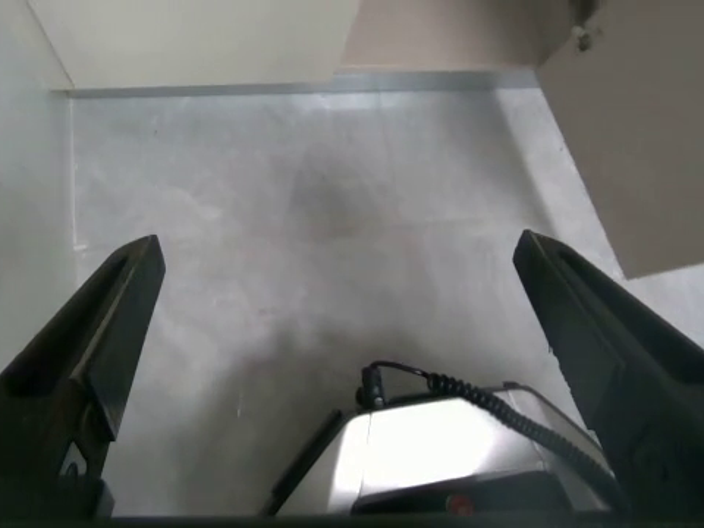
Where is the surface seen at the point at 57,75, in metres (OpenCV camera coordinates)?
(-0.434, -0.279, 0.652)

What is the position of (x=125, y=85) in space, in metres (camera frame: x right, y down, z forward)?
(-0.356, -0.281, 0.708)

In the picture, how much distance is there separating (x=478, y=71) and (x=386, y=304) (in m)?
0.453

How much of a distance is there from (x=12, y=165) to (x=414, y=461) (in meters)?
0.629

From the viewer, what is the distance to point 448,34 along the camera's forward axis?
82.7 centimetres

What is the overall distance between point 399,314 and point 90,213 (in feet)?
1.921

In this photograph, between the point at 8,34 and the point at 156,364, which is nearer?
the point at 8,34

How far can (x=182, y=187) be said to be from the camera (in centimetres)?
82.9

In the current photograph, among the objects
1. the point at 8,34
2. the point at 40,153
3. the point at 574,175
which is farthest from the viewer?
the point at 574,175

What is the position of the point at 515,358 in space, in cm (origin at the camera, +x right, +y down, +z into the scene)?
(31.6, 18.4, 94.7)

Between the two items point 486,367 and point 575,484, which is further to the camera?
point 486,367

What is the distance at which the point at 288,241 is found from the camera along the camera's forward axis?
0.868m

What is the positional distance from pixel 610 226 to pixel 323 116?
55.9 cm

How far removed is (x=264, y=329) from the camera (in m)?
0.832

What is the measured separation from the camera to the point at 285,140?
894 millimetres

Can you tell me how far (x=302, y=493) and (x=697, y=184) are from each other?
0.692 meters

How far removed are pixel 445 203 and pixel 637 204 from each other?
322mm

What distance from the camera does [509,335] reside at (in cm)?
95.2

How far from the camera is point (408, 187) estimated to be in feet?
3.116

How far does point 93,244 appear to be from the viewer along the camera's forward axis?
2.528ft

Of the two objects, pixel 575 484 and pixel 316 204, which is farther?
pixel 316 204

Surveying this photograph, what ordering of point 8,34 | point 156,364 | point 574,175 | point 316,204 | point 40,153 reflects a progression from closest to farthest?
1. point 8,34
2. point 40,153
3. point 156,364
4. point 316,204
5. point 574,175

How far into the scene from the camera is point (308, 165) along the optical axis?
2.954 feet
